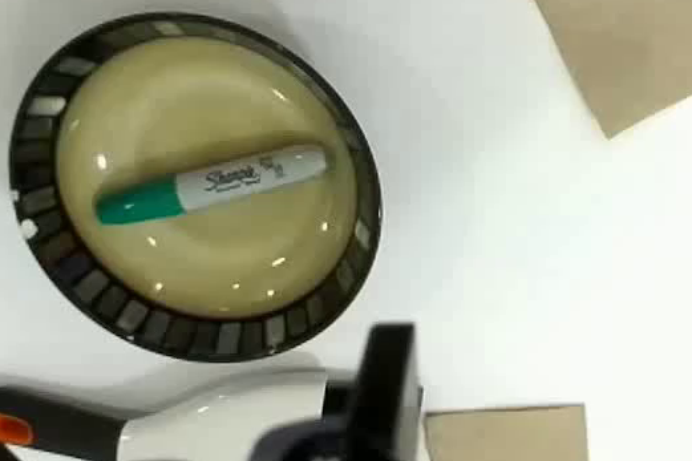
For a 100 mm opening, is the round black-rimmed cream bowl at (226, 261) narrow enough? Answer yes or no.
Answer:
no
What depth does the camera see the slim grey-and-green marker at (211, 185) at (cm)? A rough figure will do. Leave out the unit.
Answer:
55
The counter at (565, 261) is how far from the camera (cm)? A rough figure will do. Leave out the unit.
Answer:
61
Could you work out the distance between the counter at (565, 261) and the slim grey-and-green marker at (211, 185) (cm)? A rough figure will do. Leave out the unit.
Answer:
22
